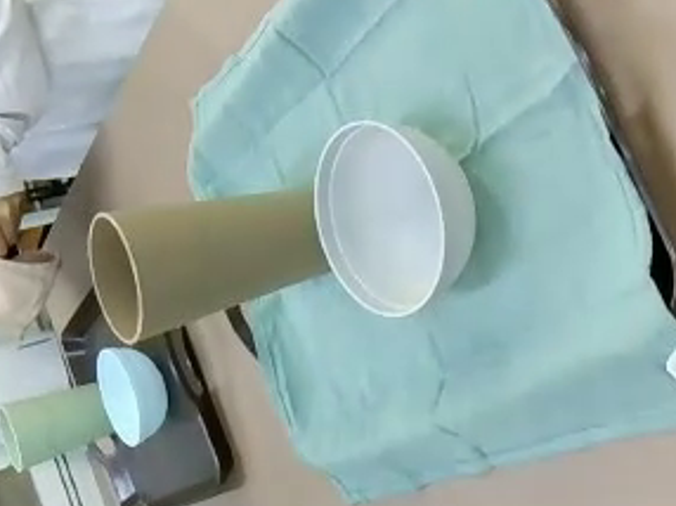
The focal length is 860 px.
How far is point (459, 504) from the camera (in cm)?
65.2
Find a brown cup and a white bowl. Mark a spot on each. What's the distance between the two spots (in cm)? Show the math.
Brown cup: at (173, 266), depth ≈ 52.4 cm
White bowl: at (393, 206), depth ≈ 51.7 cm
Offset in the image plane ≈ 13.9 cm
Depth offset = 52.4 − 51.7 = 0.7 cm
Total distance = √(offset in the image plane² + depth offset²) = √(13.9² + 0.7²) = 13.9 cm
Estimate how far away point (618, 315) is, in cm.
41.3
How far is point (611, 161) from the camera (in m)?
0.398
